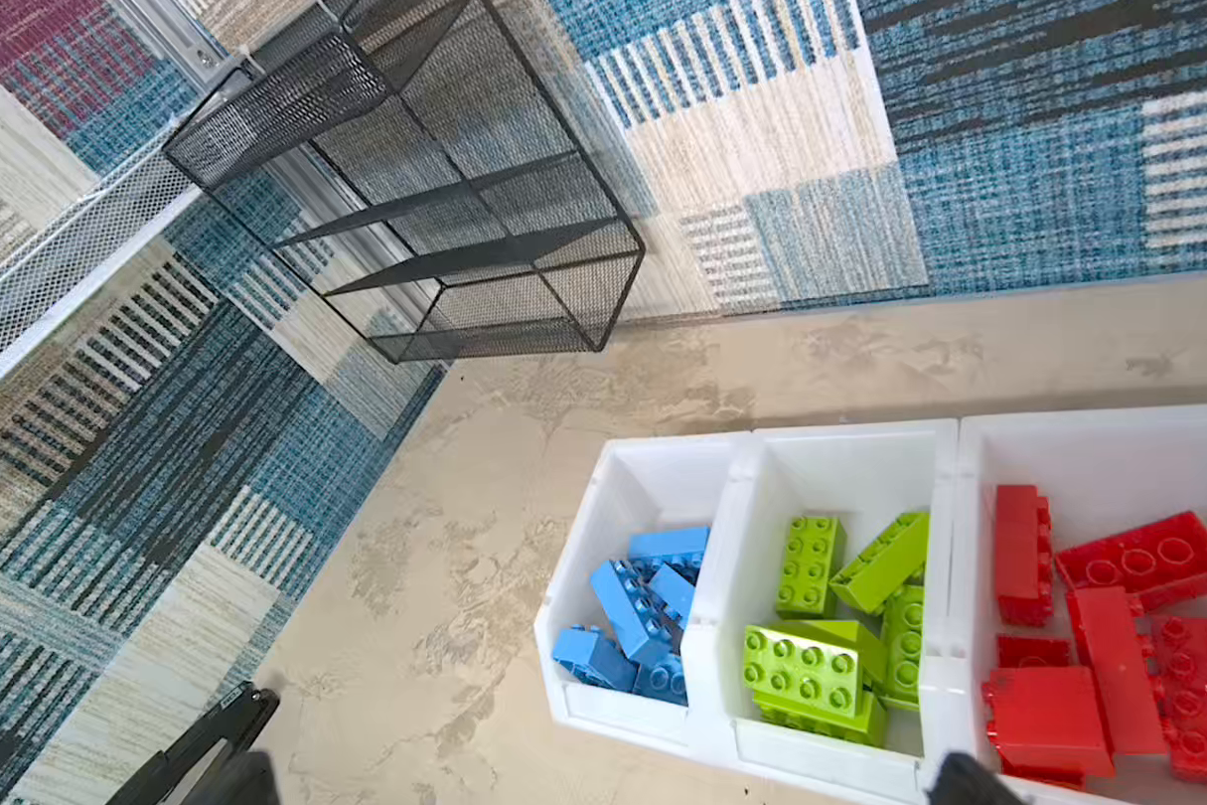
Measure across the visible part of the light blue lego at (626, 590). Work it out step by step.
True span ≈ 5.7 cm
Edge pixels: (612, 561), (652, 641)
Span in pixels = √((652 - 612)² + (641 - 561)²) = 89 px
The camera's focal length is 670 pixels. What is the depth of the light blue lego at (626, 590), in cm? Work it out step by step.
Depth = focal length × true span / span in pixels = 670 × 5.7 / 89 = 42.9 cm
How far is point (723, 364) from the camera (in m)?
0.61
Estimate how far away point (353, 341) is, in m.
0.87
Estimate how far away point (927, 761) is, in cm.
29.8
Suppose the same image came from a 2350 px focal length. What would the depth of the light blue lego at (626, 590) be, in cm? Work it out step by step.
Depth = focal length × true span / span in pixels = 2350 × 5.7 / 89 = 150.5 cm
